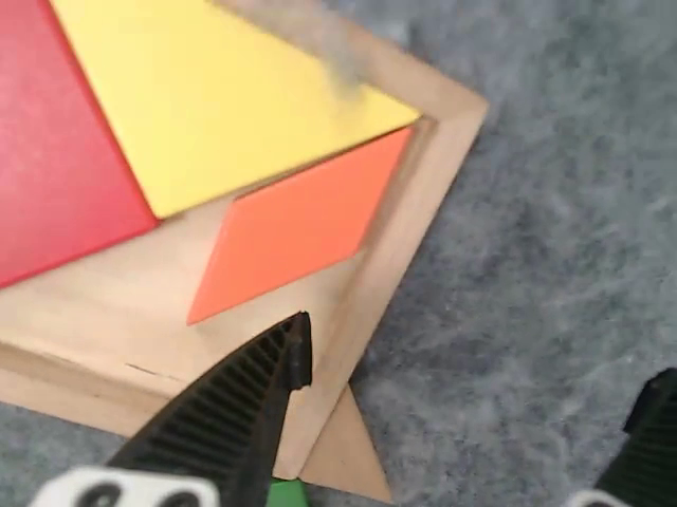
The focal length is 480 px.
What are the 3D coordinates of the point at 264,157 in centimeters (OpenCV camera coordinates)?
(-2.2, -2.5, 12.4)

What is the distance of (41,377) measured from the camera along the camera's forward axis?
13.0 centimetres

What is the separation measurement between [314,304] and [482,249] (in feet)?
0.17

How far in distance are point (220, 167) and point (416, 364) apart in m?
0.09

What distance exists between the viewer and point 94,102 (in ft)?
0.38

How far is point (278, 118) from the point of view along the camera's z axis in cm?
12.2

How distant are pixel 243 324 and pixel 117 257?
39 millimetres

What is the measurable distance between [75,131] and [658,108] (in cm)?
15.8

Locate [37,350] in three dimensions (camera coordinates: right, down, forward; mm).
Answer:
(-87, 27, 135)

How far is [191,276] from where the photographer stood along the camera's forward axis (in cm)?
13.5

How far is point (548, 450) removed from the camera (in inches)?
6.67

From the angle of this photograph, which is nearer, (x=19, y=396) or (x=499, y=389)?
(x=19, y=396)

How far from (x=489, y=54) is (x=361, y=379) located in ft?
0.33

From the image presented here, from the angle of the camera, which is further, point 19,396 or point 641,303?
point 641,303

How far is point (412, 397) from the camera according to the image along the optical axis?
0.511 feet

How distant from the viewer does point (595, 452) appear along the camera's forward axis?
0.17 meters

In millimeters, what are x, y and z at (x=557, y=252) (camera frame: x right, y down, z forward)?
(65, 0, 148)

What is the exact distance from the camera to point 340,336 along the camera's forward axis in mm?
143

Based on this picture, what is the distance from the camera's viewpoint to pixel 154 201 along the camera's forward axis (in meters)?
0.12

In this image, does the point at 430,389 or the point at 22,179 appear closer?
the point at 22,179
